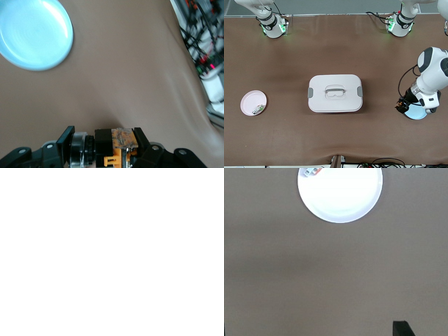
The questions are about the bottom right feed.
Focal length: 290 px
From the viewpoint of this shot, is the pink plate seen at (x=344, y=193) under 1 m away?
yes
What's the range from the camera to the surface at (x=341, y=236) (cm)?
roughly 65.5 cm
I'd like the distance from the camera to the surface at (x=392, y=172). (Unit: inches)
roughly 24.3 in
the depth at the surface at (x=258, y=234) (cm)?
roughly 65.7 cm
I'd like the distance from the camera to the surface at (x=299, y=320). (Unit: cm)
roughly 70.9 cm
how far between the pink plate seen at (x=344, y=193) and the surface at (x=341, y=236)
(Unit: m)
roughly 0.098 m
